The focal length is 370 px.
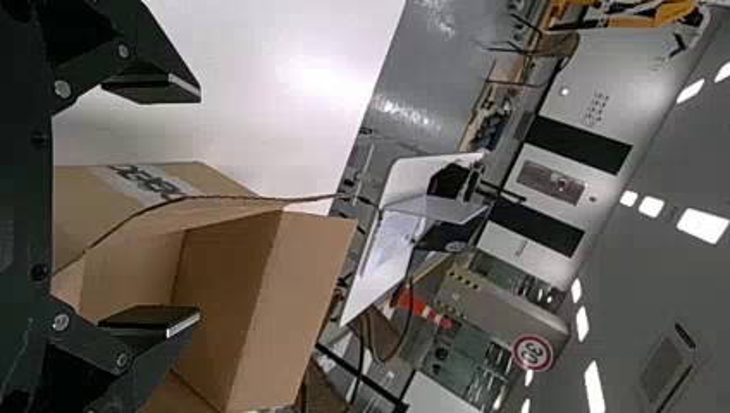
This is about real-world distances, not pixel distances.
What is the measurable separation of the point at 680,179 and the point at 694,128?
1151mm

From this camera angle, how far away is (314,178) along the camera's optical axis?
1.727 feet

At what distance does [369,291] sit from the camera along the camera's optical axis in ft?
4.357

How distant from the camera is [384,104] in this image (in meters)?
2.593

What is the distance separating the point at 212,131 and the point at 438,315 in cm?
470.8

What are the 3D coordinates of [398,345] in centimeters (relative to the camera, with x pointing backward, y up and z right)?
(-225.8, -85.4, 19.9)

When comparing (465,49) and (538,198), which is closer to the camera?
(465,49)

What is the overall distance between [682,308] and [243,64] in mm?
4620

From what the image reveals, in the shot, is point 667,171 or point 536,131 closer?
point 667,171

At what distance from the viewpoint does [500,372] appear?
10.205 meters

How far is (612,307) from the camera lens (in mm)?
5410

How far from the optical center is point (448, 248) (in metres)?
1.542

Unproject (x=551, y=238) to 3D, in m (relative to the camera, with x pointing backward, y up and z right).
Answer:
(-9.181, -0.836, 4.599)

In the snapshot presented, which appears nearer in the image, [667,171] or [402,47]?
[402,47]

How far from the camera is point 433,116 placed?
3.341m

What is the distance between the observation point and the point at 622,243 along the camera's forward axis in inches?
253.47

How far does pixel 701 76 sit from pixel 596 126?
6.620 feet

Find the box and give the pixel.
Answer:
(293,300)
